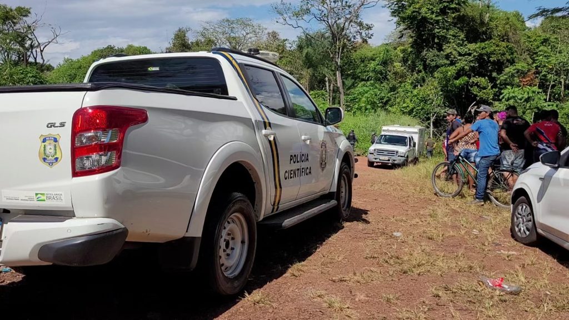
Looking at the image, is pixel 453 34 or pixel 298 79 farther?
pixel 298 79

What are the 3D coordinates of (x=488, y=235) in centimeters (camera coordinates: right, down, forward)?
(268, 99, 606)

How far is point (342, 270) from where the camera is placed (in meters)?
4.55

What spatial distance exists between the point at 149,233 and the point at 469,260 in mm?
3609

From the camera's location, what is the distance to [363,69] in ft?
136

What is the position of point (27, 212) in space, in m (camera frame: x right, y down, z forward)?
(-1.43, 0.29, 2.57)

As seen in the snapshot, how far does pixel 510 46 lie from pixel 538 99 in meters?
6.26

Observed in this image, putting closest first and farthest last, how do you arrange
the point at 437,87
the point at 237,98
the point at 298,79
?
the point at 237,98 < the point at 437,87 < the point at 298,79

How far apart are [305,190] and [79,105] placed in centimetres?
299

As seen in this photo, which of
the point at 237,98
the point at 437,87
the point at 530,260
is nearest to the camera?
the point at 237,98

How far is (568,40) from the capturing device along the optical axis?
92.0ft

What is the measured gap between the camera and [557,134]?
8391mm

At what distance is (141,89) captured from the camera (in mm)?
2752

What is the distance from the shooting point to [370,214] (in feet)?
24.6

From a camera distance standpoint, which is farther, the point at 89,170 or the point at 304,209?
the point at 304,209

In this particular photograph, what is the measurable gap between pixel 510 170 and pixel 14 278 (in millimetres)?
7584

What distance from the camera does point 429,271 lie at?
4.54 metres

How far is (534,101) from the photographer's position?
21719 millimetres

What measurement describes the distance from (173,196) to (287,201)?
198cm

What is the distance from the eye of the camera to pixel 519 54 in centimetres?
2806

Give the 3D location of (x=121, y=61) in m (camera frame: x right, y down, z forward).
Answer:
(-1.64, -0.99, 4.67)

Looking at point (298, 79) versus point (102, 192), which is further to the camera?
point (298, 79)

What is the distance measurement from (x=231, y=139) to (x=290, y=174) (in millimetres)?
1209
